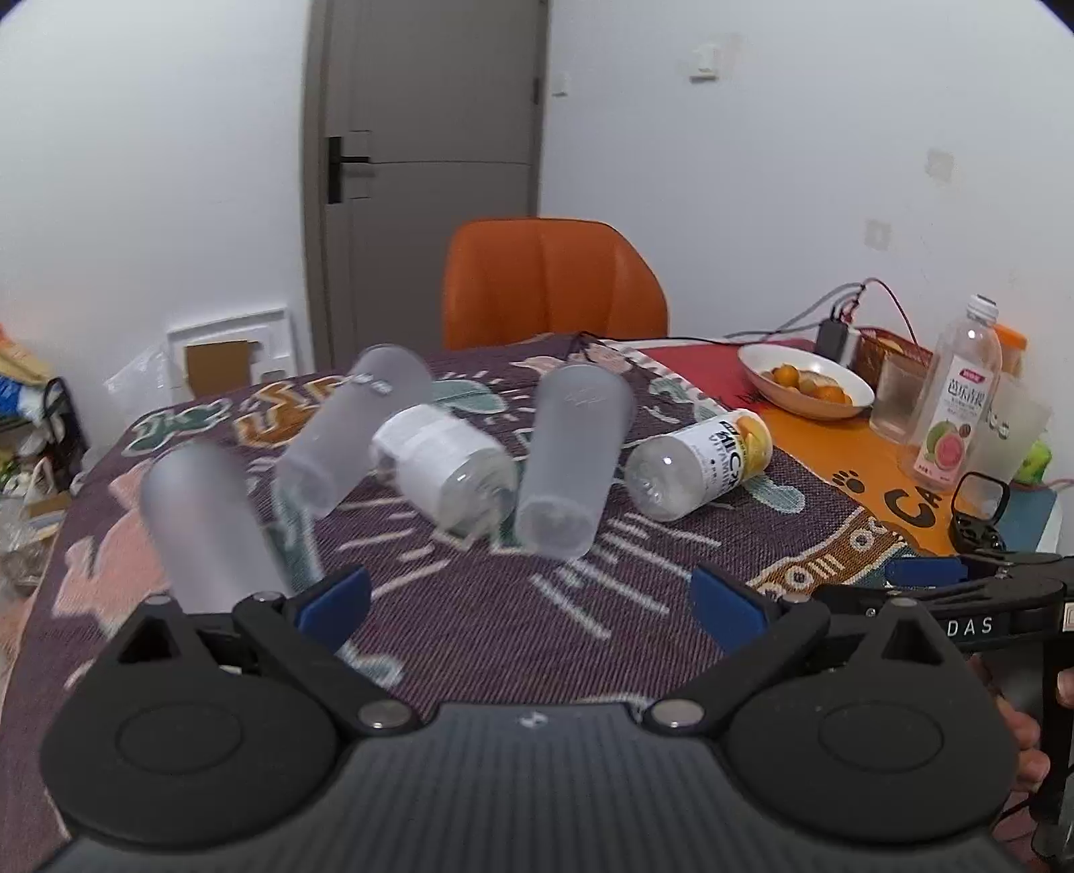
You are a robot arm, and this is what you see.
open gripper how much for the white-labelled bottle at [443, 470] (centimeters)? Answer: 7.0 centimeters.
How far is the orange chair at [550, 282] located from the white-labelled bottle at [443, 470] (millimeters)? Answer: 706 millimeters.
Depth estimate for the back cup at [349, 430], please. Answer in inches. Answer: 13.8 inches.
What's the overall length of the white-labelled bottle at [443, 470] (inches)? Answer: 4.2 inches.
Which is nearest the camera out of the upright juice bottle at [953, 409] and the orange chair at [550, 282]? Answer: The upright juice bottle.
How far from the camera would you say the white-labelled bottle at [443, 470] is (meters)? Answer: 0.309 meters.
